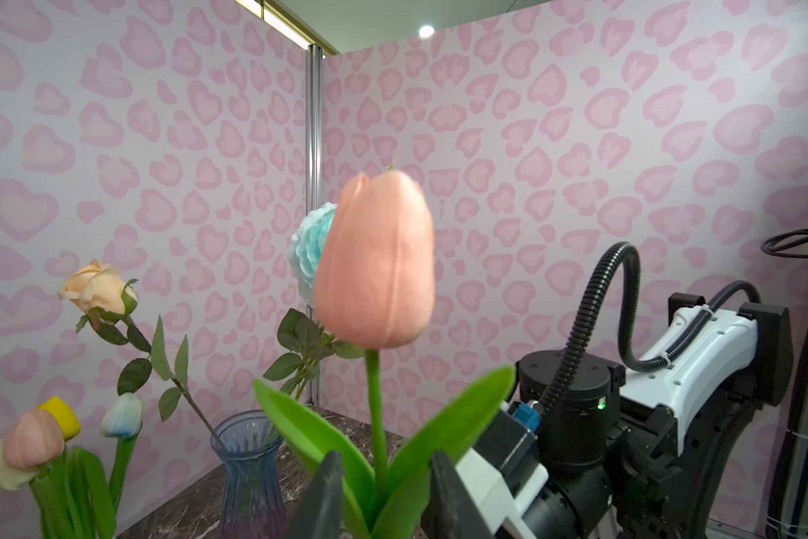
(1) How far off is the pink tulip at x=35, y=440 from the hand's fingertips, in meters? Number only.
Solution: 0.337
